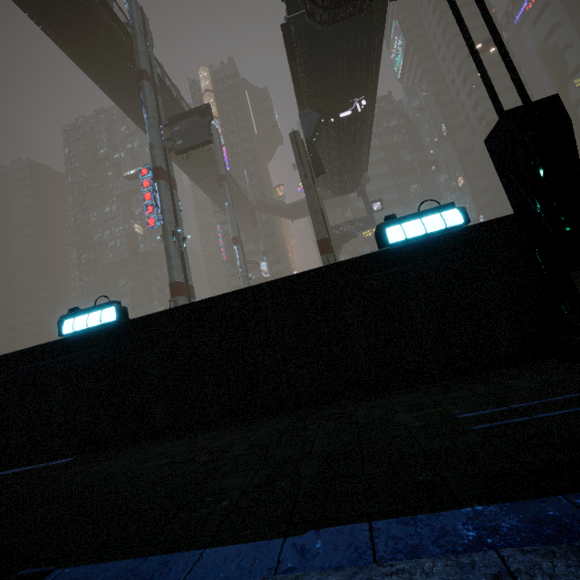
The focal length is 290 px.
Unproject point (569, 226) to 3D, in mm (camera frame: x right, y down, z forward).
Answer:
(3310, -756, 3434)

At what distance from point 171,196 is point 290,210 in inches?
1394

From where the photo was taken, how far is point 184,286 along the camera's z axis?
20.3 metres

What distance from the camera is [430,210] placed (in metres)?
4.36

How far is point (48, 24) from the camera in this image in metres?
22.5

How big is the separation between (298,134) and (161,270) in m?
58.2

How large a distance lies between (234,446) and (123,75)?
35967 mm

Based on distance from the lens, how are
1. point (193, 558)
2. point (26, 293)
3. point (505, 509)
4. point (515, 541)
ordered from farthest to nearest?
1. point (26, 293)
2. point (193, 558)
3. point (505, 509)
4. point (515, 541)

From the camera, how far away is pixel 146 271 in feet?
220

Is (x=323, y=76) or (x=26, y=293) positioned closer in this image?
(x=323, y=76)

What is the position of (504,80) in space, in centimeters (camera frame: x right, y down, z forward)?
(4012, -3927, 5428)

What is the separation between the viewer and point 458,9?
397 cm

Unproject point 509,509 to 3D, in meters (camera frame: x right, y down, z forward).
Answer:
(0.94, 0.94, 1.24)

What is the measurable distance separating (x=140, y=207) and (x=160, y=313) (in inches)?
2958

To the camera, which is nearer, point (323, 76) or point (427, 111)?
point (323, 76)

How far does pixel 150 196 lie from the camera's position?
21938 millimetres

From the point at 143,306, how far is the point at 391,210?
59702 mm

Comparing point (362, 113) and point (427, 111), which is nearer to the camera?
point (362, 113)

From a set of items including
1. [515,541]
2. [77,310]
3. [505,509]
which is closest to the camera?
[515,541]

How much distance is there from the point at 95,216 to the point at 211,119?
209 ft

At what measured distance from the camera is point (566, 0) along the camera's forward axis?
64.5m

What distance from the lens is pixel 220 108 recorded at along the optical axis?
6850 centimetres

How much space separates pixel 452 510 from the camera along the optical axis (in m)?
1.32
